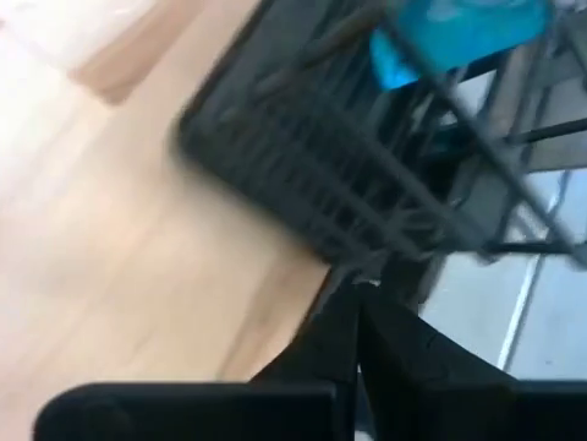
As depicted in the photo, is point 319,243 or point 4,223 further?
point 319,243

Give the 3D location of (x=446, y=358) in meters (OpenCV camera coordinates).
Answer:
(0.025, 0.022, 0.062)

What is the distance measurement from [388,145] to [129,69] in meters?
0.102

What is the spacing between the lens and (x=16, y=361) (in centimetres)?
11.3

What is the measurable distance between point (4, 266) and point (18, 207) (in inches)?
0.65

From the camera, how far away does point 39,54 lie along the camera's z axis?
120 mm

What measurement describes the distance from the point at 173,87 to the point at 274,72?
0.115ft

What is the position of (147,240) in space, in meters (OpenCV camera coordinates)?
(-0.047, 0.007, 0.132)

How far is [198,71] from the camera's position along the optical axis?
0.144m

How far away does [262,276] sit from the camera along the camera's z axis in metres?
0.151

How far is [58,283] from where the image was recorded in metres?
0.119

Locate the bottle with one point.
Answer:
(455, 30)

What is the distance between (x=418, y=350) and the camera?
0.214 ft

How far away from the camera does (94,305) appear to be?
0.124 m

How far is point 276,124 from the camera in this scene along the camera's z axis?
140mm

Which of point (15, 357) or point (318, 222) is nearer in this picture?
point (15, 357)

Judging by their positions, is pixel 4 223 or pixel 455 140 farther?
pixel 455 140

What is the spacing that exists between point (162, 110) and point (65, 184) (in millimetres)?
38
